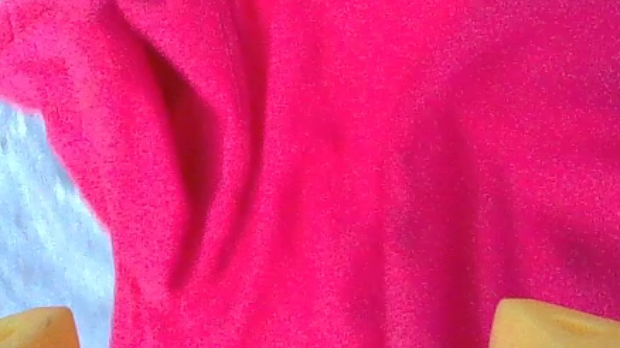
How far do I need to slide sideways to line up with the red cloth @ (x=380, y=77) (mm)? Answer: right 30
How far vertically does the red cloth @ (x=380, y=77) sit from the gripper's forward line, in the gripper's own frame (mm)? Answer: up 12
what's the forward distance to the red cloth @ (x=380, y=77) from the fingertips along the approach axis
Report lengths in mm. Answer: 89
